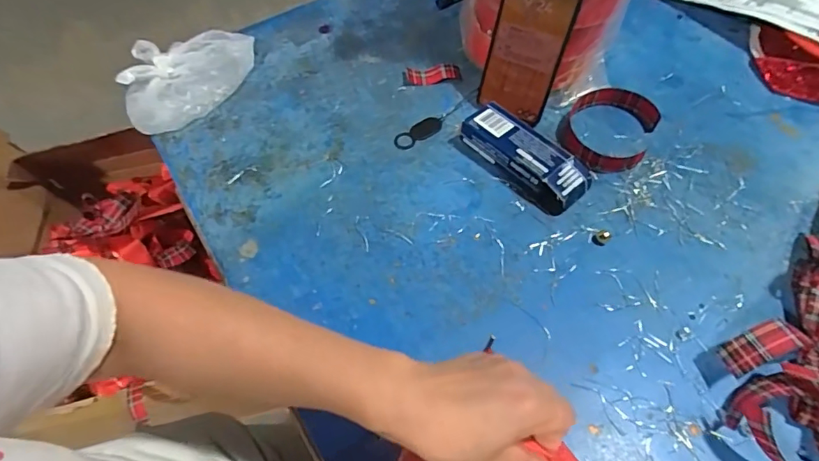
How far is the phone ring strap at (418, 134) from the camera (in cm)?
56.2
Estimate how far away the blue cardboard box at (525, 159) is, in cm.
51.5
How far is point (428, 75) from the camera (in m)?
0.595
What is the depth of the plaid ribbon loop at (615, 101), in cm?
54.1
